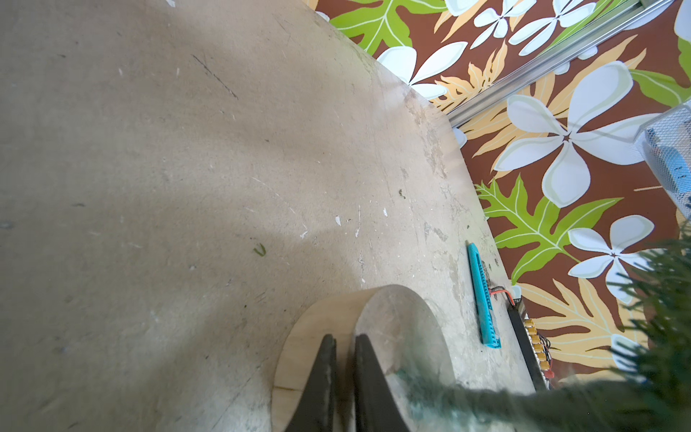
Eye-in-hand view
How far is point column 525, row 242 from me, looking through this camera? Round it. Tell me briefly.
Depth: 56 cm.

What's the distance from my viewpoint to point column 583, row 58? Round it. Tell me briefly.
Depth: 49 cm.

How far into the scene is point column 129, row 224, counting from the camera? Round it. Tell me briefly.
It's roughly 10 cm from the lens.

